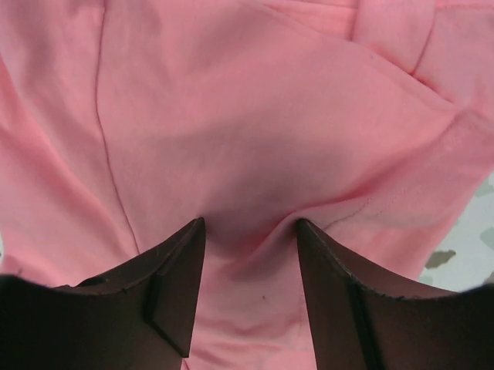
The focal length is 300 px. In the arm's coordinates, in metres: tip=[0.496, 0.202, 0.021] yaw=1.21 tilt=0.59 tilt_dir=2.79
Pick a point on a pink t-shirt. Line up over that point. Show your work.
Pink t-shirt: at (252, 116)
Spot straight below the gripper: (250, 225)
Offset right in the picture: about 0.001 m
Offset up in the picture: about 0.053 m
Picture right, in the arm's axes = (cos(yaw), sin(yaw)) = (cos(1.21), sin(1.21)) = (0.353, 0.936)
Picture up, in the arm's axes = (-sin(yaw), cos(yaw)) = (-0.936, 0.353)
Move = offset right * picture right + offset up * picture up = 0.001 * (0.353, 0.936) + 0.053 * (-0.936, 0.353) = (-0.049, 0.020) m
Goal = tip + move = (0.496, 0.202) + (-0.049, 0.020) = (0.447, 0.222) m
Distance to move = sqrt((-0.049)^2 + 0.020^2) = 0.053 m
Already lined up (within 0.02 m)? 0.053 >= 0.02, so no
